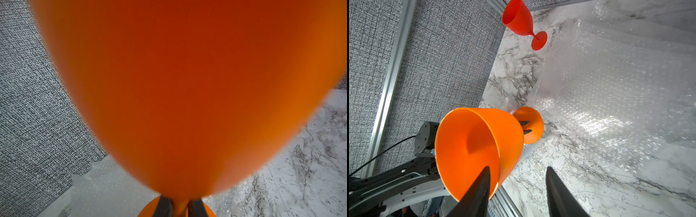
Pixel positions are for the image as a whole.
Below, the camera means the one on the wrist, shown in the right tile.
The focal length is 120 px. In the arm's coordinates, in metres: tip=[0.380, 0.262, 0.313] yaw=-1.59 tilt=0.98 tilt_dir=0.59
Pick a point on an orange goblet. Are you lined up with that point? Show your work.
Orange goblet: at (469, 146)
Spot straight below the gripper: (593, 153)
Error right in the picture ~ -0.098 m
Error up in the picture ~ 0.017 m
Picture right, in the arm's axes = (cos(yaw), sin(yaw)) = (cos(-1.59), sin(-1.59)) = (-0.019, -1.000)
Picture up, in the arm's axes = (-sin(yaw), cos(yaw)) = (1.000, -0.019)
Move = error right * picture right + error up * picture up = -0.098 * (-0.019, -1.000) + 0.017 * (1.000, -0.019) = (0.019, 0.098) m
Target = tip + move = (0.380, 0.262) + (0.019, 0.098) = (0.399, 0.360) m
Length of the move = sqrt(0.019**2 + 0.098**2) = 0.100 m
Lined up (within 0.02 m)? 0.100 >= 0.02, so no
